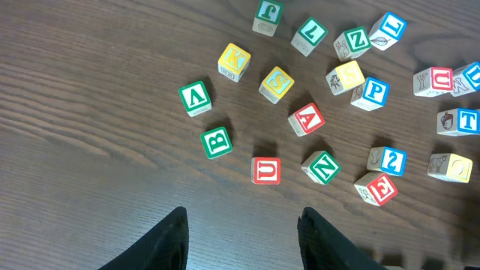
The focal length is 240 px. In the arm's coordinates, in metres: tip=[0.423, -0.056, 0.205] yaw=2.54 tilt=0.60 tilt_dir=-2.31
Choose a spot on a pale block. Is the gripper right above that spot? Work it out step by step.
Pale block: at (433, 79)
Where the gripper would land: (223, 185)
Error right in the image ≈ 0.264 m
Error up in the image ≈ 0.137 m
Image right, in the arm's axes = (cos(yaw), sin(yaw)) = (cos(2.54), sin(2.54)) = (-0.824, 0.566)
Image up, in the arm's axes = (-sin(yaw), cos(yaw)) = (-0.566, -0.824)
Move = error right * image right + error up * image up = 0.264 * (-0.824, 0.566) + 0.137 * (-0.566, -0.824) = (-0.295, 0.037) m
Goal = tip + move = (0.423, -0.056) + (-0.295, 0.037) = (0.128, -0.019) m
Length of the move = sqrt((-0.295)^2 + 0.037^2) = 0.297 m
Lined up (within 0.02 m)? 0.297 >= 0.02, so no
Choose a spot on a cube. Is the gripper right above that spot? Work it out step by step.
Cube: at (234, 61)
Where the gripper would land: (223, 185)
Error right in the image ≈ 0.007 m
Error up in the image ≈ 0.148 m
Image right, in the arm's axes = (cos(yaw), sin(yaw)) = (cos(2.54), sin(2.54)) = (-0.824, 0.566)
Image up, in the arm's axes = (-sin(yaw), cos(yaw)) = (-0.566, -0.824)
Move = error right * image right + error up * image up = 0.007 * (-0.824, 0.566) + 0.148 * (-0.566, -0.824) = (-0.090, -0.118) m
Goal = tip + move = (0.423, -0.056) + (-0.090, -0.118) = (0.333, -0.174) m
Length of the move = sqrt((-0.090)^2 + (-0.118)^2) = 0.148 m
Lined up (within 0.02 m)? 0.148 >= 0.02, so no
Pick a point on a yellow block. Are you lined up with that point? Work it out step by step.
Yellow block: at (279, 82)
Where the gripper would land: (223, 185)
Error right in the image ≈ 0.062 m
Error up in the image ≈ 0.124 m
Image right, in the arm's axes = (cos(yaw), sin(yaw)) = (cos(2.54), sin(2.54)) = (-0.824, 0.566)
Image up, in the arm's axes = (-sin(yaw), cos(yaw)) = (-0.566, -0.824)
Move = error right * image right + error up * image up = 0.062 * (-0.824, 0.566) + 0.124 * (-0.566, -0.824) = (-0.121, -0.067) m
Goal = tip + move = (0.423, -0.056) + (-0.121, -0.067) = (0.302, -0.123) m
Length of the move = sqrt((-0.121)^2 + (-0.067)^2) = 0.138 m
Lined up (within 0.02 m)? 0.138 >= 0.02, so no
